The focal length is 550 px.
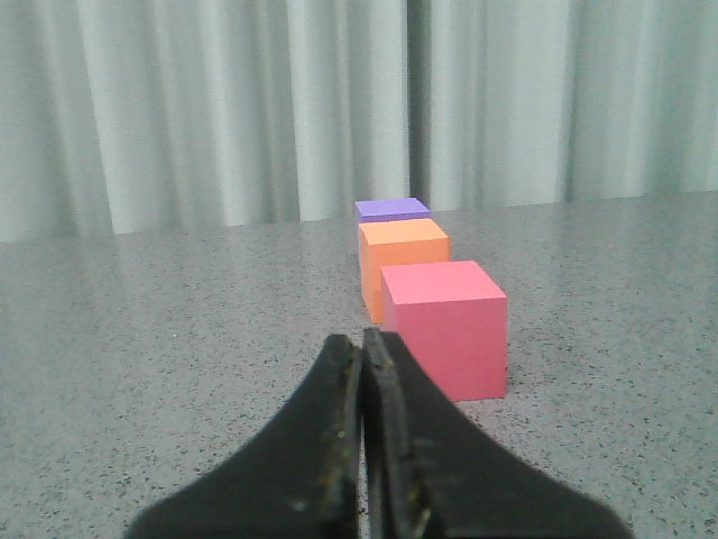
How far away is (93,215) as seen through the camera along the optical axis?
0.716 meters

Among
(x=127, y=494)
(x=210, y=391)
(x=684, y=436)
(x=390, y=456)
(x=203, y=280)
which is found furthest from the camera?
(x=203, y=280)

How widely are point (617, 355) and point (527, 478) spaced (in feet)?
1.029

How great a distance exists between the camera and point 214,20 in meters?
0.637

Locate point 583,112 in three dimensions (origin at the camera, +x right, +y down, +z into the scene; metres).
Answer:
(0.307, -0.180, 0.760)

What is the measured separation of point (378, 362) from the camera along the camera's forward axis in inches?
4.08

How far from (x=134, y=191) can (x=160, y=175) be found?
39 mm

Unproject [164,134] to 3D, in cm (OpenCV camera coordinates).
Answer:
(-24.5, -13.8, 69.3)

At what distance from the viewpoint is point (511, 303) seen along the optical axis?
0.427 metres

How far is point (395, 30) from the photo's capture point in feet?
2.184

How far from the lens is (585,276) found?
47.5 centimetres

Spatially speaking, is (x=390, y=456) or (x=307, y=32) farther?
(x=307, y=32)

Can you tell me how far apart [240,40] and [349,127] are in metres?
0.167

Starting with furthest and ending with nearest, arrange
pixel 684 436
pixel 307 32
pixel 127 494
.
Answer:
pixel 307 32 → pixel 684 436 → pixel 127 494

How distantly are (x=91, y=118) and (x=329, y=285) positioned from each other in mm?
402

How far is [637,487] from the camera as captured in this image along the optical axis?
23.7 cm

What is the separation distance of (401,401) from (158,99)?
676 millimetres

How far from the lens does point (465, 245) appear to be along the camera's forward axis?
0.580 meters

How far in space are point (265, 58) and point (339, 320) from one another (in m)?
0.409

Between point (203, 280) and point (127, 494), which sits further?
point (203, 280)

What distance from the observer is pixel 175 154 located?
70.2 cm

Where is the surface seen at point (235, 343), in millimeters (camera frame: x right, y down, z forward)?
(-87, 68, 382)
